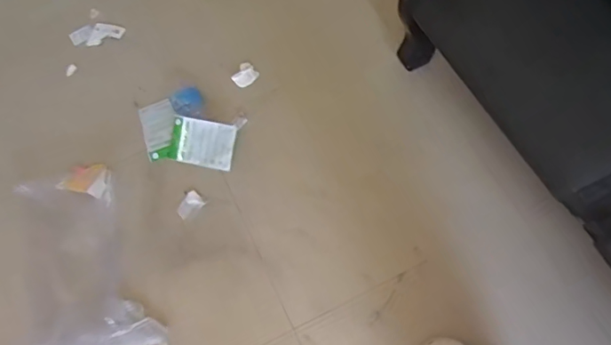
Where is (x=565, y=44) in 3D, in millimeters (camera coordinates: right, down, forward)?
(507, -250, 981)

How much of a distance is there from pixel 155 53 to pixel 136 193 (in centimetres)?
42.1

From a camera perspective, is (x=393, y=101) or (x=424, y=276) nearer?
(x=424, y=276)

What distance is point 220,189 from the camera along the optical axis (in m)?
1.254

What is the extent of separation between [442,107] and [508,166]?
0.226 m

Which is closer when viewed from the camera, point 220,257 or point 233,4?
point 220,257

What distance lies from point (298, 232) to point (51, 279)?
1.939 feet

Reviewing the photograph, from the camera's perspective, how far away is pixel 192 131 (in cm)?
127.7

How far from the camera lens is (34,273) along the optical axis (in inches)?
46.50

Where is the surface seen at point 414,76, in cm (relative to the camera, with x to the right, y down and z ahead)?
(29.0, -25.5, 134.0)

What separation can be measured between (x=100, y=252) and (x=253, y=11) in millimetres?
789

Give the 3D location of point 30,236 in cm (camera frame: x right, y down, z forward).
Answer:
(-66.4, 15.3, 121.4)

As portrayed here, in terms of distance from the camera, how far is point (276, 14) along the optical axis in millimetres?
1453

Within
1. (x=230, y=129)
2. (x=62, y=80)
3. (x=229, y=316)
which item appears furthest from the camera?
(x=62, y=80)

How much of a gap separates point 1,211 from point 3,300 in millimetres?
221

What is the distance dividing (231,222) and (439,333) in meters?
0.536

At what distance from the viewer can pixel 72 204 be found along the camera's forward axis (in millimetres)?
1239

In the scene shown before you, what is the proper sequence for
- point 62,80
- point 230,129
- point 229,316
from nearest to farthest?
point 229,316 → point 230,129 → point 62,80

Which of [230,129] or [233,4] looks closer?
[230,129]

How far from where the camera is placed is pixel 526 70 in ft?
3.055

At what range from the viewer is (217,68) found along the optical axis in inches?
54.91

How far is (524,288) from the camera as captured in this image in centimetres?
107.6

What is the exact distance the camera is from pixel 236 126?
129.5 centimetres
